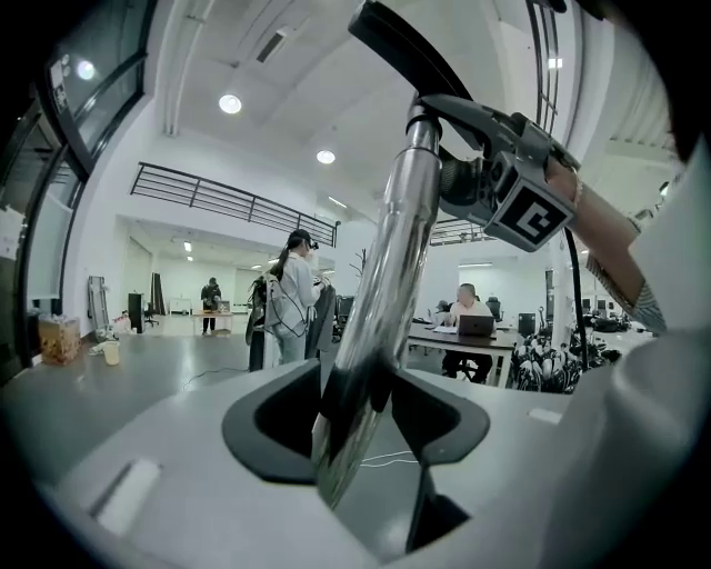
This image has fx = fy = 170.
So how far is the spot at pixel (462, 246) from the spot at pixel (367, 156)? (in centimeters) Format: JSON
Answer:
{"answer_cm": 456.4}
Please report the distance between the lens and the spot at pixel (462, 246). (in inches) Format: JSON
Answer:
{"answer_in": 195.8}
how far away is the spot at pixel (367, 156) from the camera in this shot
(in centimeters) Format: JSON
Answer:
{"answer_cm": 511.6}
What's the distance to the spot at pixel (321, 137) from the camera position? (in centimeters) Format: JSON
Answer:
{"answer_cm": 428.6}
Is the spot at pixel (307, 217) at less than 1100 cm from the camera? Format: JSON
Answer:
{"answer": true}
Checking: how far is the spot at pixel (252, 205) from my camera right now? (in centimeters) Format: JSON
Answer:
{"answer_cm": 405.8}
